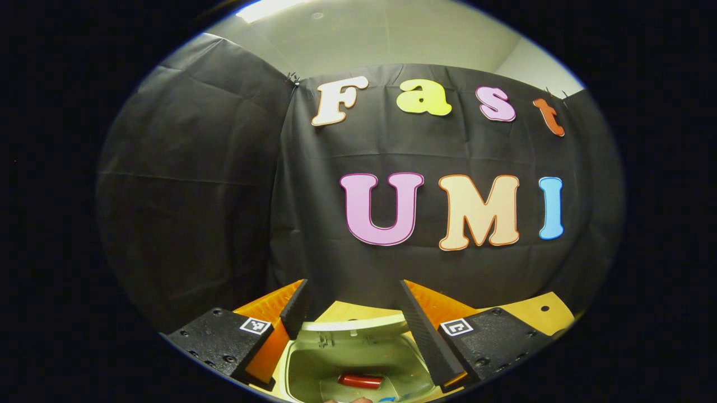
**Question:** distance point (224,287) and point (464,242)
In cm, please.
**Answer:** It comes to 89.6cm.

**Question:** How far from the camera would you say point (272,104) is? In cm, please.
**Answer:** Approximately 63.7cm.

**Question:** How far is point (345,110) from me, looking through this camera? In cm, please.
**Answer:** That's 69.6cm.

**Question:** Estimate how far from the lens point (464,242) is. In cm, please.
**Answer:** Estimated at 55.6cm.

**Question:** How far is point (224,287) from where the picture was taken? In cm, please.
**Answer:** I'd say 42.5cm.

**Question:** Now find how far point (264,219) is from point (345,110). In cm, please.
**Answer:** It's about 65.5cm.

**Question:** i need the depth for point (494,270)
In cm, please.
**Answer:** Depth: 51.9cm.

